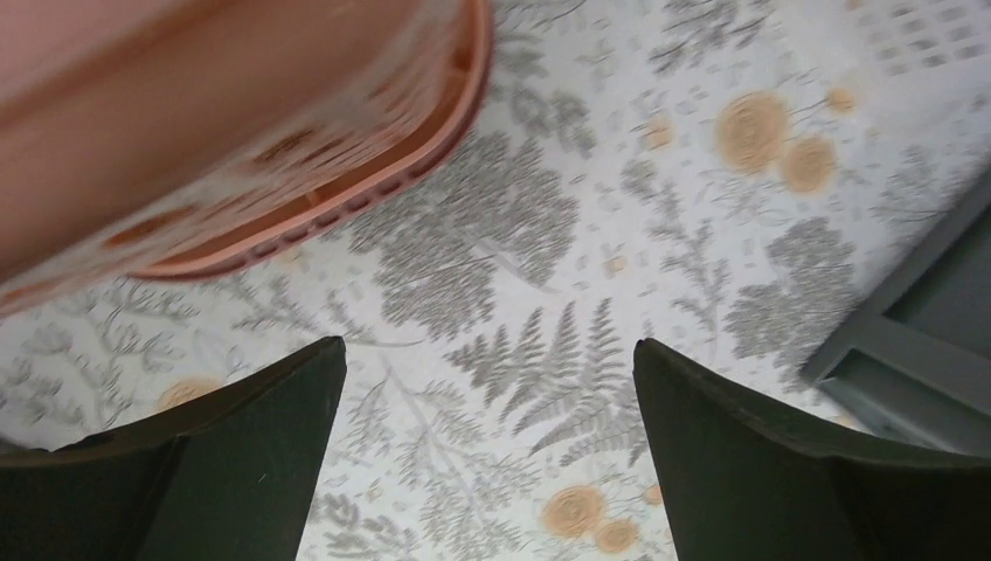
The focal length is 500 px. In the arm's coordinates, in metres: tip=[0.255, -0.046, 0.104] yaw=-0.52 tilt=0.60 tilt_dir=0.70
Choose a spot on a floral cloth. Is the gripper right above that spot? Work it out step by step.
Floral cloth: at (603, 230)
Where the gripper would land: (446, 262)
Gap right in the image ≈ 0.078 m
Gap up in the image ≈ 0.012 m
Image right, in the arm's axes = (cos(yaw), sin(yaw)) = (cos(-0.52), sin(-0.52)) = (0.868, -0.497)
Image up, in the arm's axes = (-sin(yaw), cos(yaw)) = (0.497, 0.868)
Move = gap right × image right + gap up × image up = 0.078 × (0.868, -0.497) + 0.012 × (0.497, 0.868) = (0.074, -0.028) m
Goal = tip + move = (0.255, -0.046) + (0.074, -0.028) = (0.329, -0.074) m
Length of the move = √(0.074² + (-0.028)²) = 0.079 m
Lined up (within 0.02 m)? 0.079 ≥ 0.02, so no
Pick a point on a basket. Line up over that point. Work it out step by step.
Basket: at (899, 52)
Where the gripper would land: (446, 262)
Gap right in the image ≈ 0.206 m
Gap up in the image ≈ 0.096 m
Image right, in the arm's axes = (cos(yaw), sin(yaw)) = (cos(-0.52), sin(-0.52)) = (0.868, -0.497)
Image up, in the arm's axes = (-sin(yaw), cos(yaw)) = (0.497, 0.868)
Move = gap right × image right + gap up × image up = 0.206 × (0.868, -0.497) + 0.096 × (0.497, 0.868) = (0.227, -0.019) m
Goal = tip + move = (0.255, -0.046) + (0.227, -0.019) = (0.482, -0.065) m
Length of the move = √(0.227² + (-0.019)²) = 0.228 m
Lined up before moving (within 0.02 m)? 0.228 ≥ 0.02, so no
